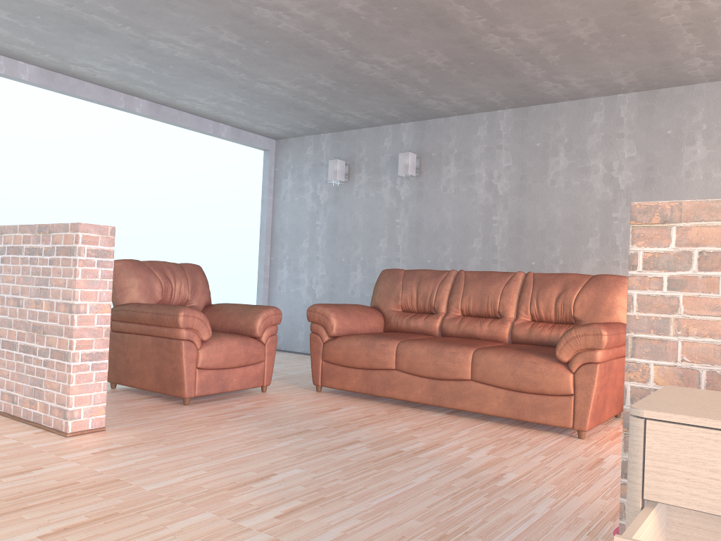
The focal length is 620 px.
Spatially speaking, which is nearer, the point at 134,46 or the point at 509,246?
the point at 134,46

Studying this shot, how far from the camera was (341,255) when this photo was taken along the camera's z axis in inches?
265

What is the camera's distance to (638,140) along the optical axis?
16.5ft

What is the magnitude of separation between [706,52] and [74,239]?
410 centimetres

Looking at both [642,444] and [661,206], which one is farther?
[661,206]

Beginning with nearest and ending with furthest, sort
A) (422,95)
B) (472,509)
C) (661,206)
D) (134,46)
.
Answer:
(661,206)
(472,509)
(134,46)
(422,95)

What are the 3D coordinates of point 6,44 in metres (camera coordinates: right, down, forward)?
(-2.62, -1.67, 4.62)

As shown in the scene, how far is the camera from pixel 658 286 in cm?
155

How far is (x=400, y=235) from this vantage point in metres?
6.31

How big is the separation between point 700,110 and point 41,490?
4.96m

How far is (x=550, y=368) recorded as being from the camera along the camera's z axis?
11.8 feet

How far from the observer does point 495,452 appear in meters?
3.15

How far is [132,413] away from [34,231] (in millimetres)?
1166

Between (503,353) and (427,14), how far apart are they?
2.11 meters

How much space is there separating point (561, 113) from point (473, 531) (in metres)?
4.21

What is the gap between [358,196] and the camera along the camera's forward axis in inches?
261

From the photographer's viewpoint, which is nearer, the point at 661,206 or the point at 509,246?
the point at 661,206

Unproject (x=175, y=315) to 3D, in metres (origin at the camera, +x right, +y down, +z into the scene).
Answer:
(-1.14, 0.28, 3.87)

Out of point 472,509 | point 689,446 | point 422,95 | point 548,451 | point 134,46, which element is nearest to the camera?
point 689,446

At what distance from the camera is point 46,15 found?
13.3 ft

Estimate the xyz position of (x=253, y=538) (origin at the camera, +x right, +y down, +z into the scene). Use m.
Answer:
(-0.34, 0.84, 1.97)

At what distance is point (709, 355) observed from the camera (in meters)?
1.48

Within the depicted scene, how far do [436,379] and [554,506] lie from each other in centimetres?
170
